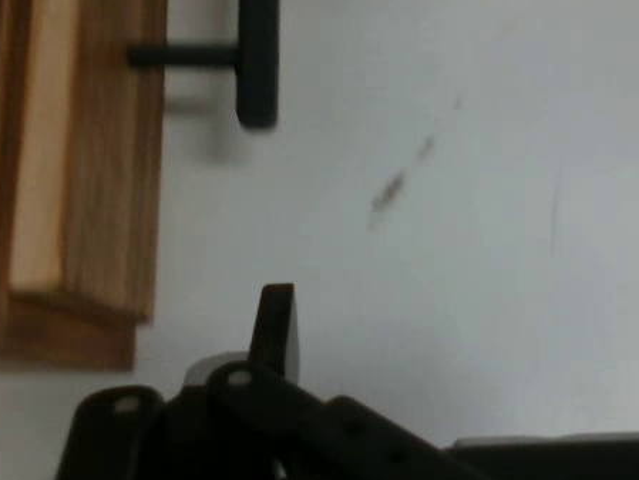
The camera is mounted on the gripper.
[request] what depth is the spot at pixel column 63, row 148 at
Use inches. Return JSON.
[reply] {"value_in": 10.2}
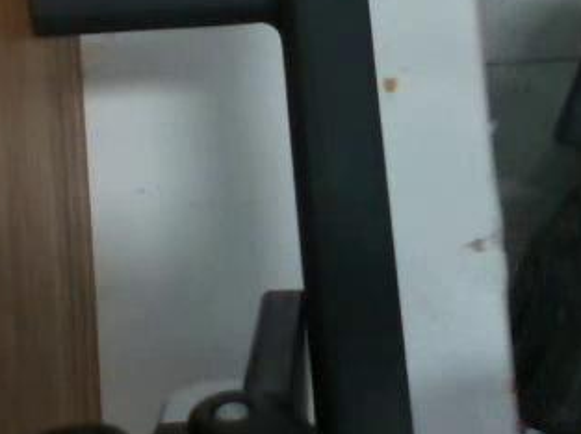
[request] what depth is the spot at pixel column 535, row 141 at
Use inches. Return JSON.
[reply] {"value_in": 29.2}
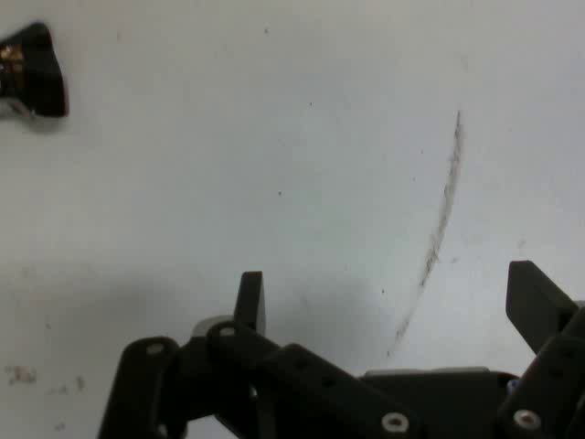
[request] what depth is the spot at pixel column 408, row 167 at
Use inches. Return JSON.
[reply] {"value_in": 12.3}
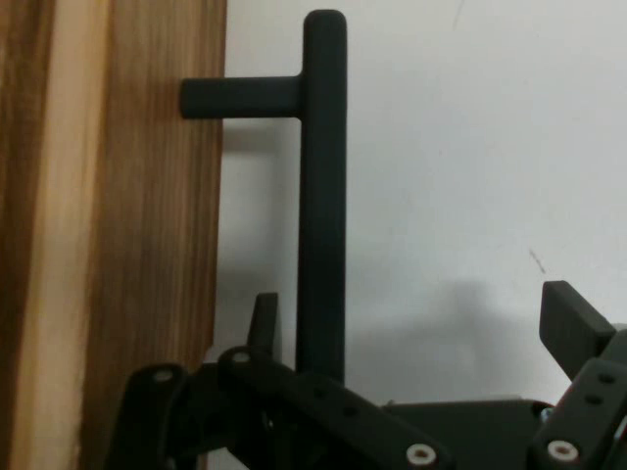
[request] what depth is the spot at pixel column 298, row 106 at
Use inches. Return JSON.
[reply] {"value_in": 7.6}
